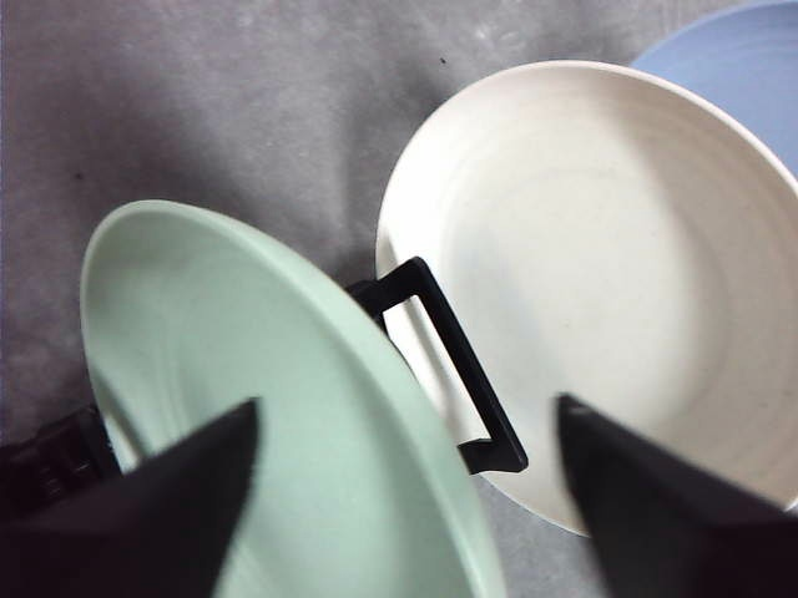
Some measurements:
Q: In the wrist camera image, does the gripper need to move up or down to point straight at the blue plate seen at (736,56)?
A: Up.
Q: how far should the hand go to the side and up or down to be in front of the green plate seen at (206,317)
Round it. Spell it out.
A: Six centimetres left / one centimetre up.
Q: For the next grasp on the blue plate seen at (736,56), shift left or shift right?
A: Right.
